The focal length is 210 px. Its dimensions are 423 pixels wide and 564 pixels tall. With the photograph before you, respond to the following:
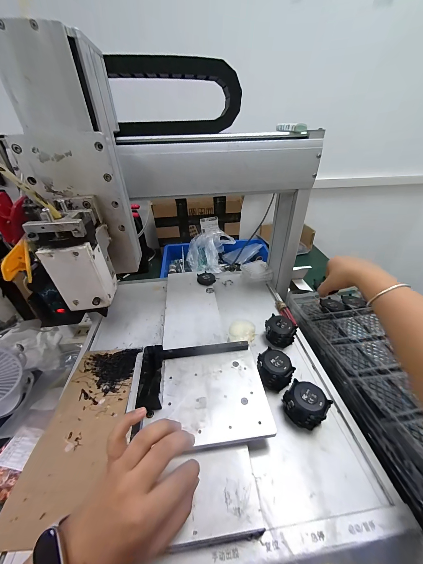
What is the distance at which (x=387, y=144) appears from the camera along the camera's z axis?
115.5 centimetres

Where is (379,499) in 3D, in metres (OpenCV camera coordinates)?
(0.200, 0.257, 0.254)

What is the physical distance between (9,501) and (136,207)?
2.837 feet

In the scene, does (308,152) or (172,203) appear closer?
(308,152)

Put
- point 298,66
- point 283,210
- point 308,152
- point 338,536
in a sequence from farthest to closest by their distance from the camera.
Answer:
point 298,66, point 283,210, point 308,152, point 338,536

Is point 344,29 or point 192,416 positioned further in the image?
point 344,29

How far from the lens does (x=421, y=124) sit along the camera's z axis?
40.87 inches

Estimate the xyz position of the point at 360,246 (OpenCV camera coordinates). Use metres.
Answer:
(0.943, -0.226, 1.357)

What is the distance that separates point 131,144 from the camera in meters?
0.349

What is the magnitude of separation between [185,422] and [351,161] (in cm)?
162.6

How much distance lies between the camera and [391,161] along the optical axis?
3.819 feet

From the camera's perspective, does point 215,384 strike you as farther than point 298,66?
No

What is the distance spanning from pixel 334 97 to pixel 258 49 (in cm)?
52.9

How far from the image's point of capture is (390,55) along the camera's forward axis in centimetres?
102.2

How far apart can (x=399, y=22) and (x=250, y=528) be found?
1.781 meters

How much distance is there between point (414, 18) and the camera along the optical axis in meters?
0.924

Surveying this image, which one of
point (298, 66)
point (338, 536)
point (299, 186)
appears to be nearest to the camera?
point (338, 536)

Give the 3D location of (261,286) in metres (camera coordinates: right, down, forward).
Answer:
(0.137, 0.012, 0.590)

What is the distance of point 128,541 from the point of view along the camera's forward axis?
172 millimetres

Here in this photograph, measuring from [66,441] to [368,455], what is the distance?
41.7cm

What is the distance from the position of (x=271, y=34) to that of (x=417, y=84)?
0.807m

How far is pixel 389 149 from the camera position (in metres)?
1.156

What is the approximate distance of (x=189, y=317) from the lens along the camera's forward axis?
1.538 feet
